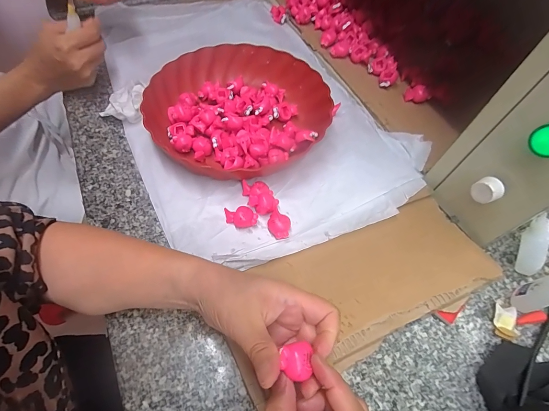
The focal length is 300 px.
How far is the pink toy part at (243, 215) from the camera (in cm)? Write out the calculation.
Endpoints: (225, 216), (258, 216)
Real size ≈ 3.8 cm
Size in the image = 258 - 225 = 33 px
Depth = focal length × real size / size in the image = 300 × 3.8 / 33 = 34.5 cm
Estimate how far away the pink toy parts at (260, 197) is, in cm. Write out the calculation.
Endpoints: (244, 180), (266, 214)
Real size ≈ 4.9 cm
Size in the image = √((266 - 244)² + (214 - 180)²) = 40 px
Depth = focal length × real size / size in the image = 300 × 4.9 / 40 = 36.8 cm
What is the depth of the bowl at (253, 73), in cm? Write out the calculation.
Endpoints: (139, 107), (333, 107)
Real size ≈ 27.0 cm
Size in the image = 333 - 139 = 194 px
Depth = focal length × real size / size in the image = 300 × 27.0 / 194 = 41.8 cm
